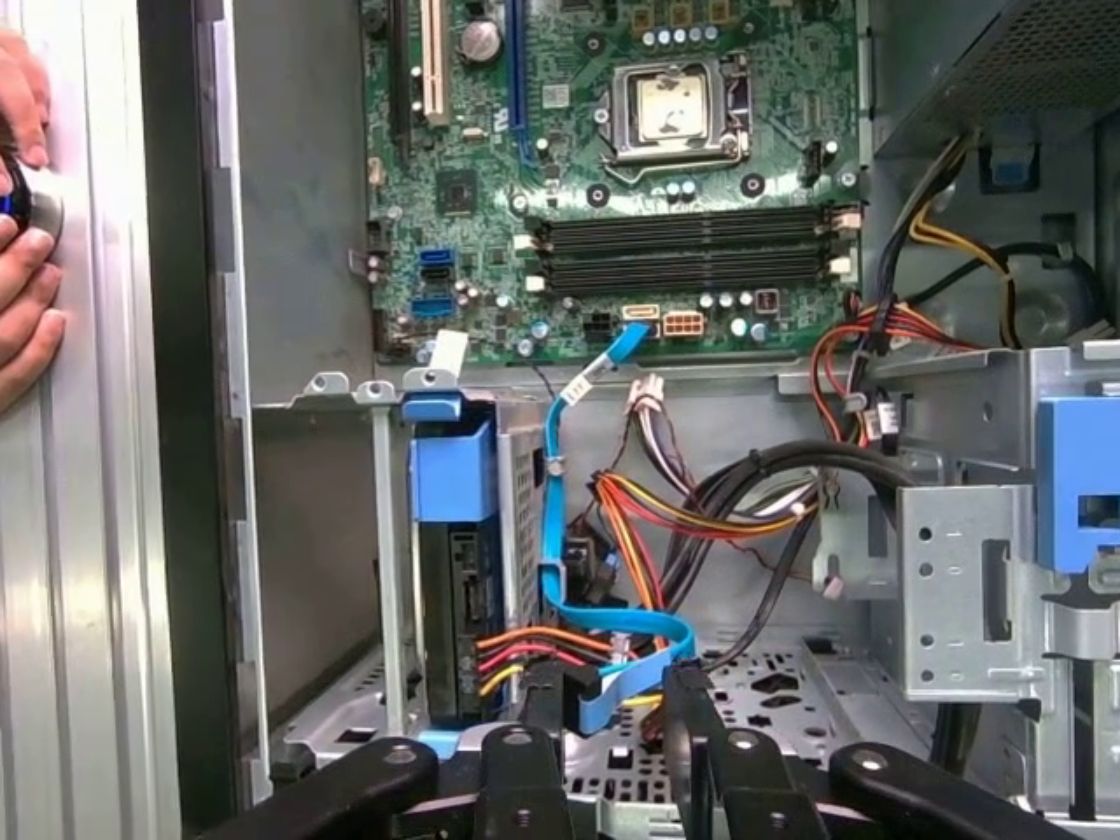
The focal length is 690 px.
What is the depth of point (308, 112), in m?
0.31
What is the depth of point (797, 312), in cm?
33.7
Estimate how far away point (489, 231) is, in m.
0.36
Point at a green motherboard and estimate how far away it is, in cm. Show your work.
Position in the image: (592, 165)
Endpoints: (368, 181), (858, 181)
Size in the image = 858 − 368 = 490 px
Real size ≈ 24.4 cm
Distance from the camera = focal length × real size / size in the image = 690 × 24.4 / 490 = 34.4 cm
